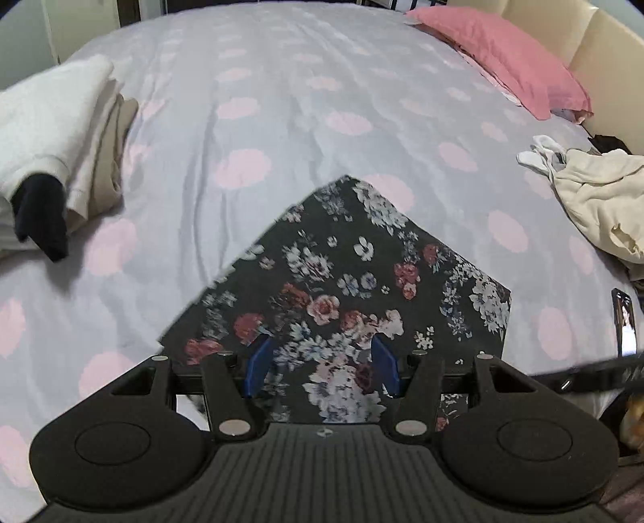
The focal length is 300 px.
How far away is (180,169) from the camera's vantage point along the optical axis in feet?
1.022

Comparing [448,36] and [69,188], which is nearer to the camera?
[69,188]

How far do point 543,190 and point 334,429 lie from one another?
1.761 ft

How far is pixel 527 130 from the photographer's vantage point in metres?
0.524

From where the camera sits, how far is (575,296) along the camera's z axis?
0.298m

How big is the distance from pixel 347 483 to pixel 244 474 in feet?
0.064

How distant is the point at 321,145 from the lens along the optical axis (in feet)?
1.170

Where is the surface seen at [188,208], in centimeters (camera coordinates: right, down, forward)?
(-13.8, -6.4, 28.5)

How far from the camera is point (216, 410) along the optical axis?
6.7cm

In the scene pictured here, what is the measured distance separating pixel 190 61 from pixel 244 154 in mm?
382

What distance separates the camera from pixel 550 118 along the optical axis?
592mm

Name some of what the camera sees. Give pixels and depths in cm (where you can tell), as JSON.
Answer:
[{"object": "folded black floral-print garment", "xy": [346, 290]}, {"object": "polka-dot bed", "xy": [282, 101], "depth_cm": 40.3}]

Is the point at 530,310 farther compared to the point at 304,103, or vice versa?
the point at 304,103

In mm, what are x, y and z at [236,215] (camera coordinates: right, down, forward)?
(-85, -54, 288)

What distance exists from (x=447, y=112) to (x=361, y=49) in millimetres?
297

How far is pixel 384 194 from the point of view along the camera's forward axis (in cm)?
32.1

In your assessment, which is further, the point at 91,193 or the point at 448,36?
the point at 448,36

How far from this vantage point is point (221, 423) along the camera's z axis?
0.062 metres
